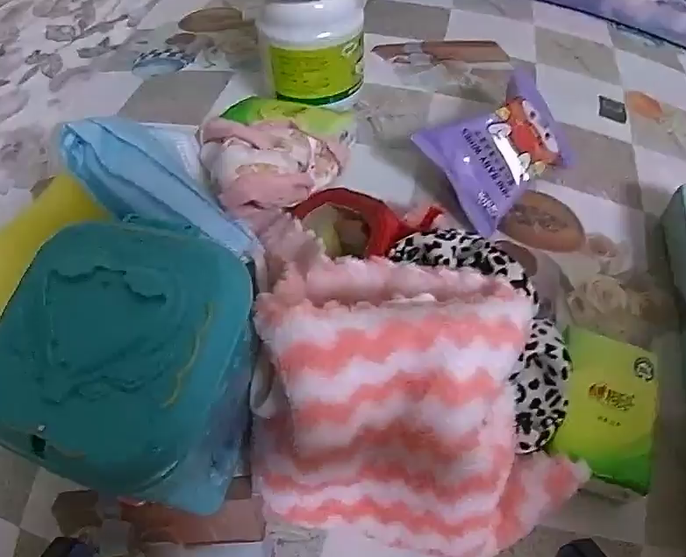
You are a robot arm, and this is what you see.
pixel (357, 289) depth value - 17.8 centimetres.
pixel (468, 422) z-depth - 14.9 centimetres.
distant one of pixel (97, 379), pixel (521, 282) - Pixel (521, 282).
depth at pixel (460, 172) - 25.9 centimetres.
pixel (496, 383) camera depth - 15.4 centimetres.
